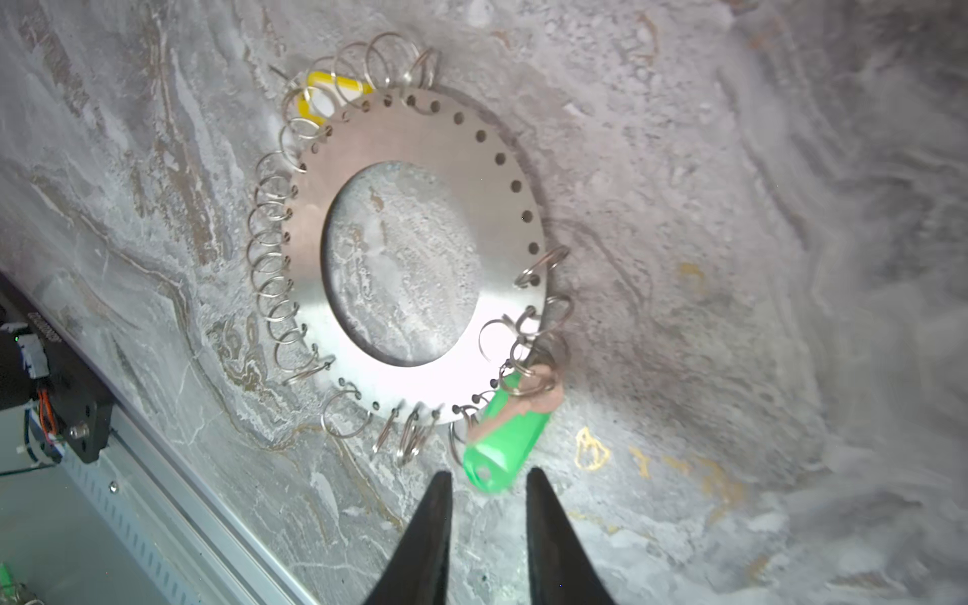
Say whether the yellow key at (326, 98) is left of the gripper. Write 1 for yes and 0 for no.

1

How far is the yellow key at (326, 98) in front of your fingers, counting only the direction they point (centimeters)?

12.3 cm ahead.

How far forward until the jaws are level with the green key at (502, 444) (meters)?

Close to 0.028 m.

